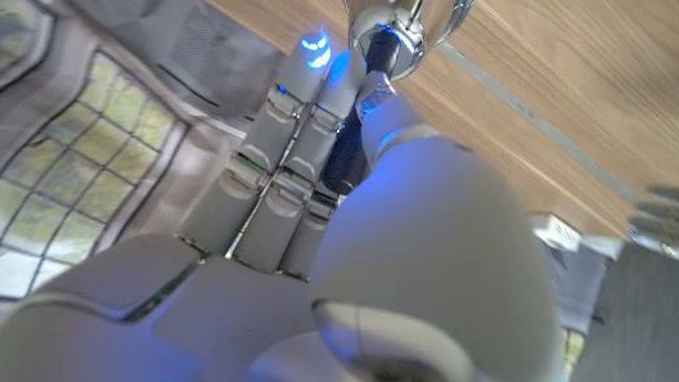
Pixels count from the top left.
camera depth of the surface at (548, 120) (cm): 49
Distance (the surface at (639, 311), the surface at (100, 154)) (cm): 233
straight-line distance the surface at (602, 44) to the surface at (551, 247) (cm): 75
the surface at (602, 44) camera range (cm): 35
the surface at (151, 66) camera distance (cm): 51
